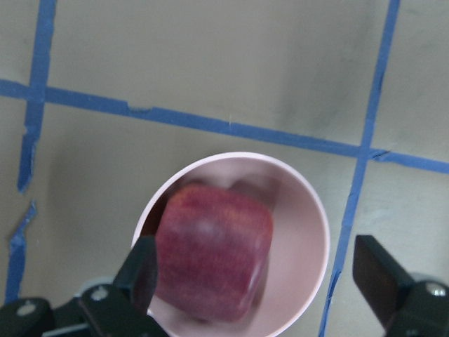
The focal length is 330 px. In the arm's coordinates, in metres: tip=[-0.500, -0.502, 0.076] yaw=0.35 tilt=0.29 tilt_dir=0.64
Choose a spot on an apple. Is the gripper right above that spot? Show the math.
Apple: pixel (214, 234)
Where the gripper would land: (234, 225)
Gap right in the image: about -0.012 m
Gap up in the image: about -0.004 m
Image right, in the arm's axes = (cos(yaw), sin(yaw)) = (cos(0.35), sin(0.35)) = (0.939, 0.343)
Image up, in the arm's axes = (-sin(yaw), cos(yaw)) = (-0.343, 0.939)
Move = gap right * image right + gap up * image up = -0.012 * (0.939, 0.343) + (-0.004) * (-0.343, 0.939) = (-0.010, -0.008) m
Target = tip + move = (-0.500, -0.502) + (-0.010, -0.008) = (-0.510, -0.510) m
Distance to move = sqrt((-0.010)^2 + (-0.008)^2) = 0.013 m
Lined up (within 0.02 m)? 0.013 < 0.02, so yes
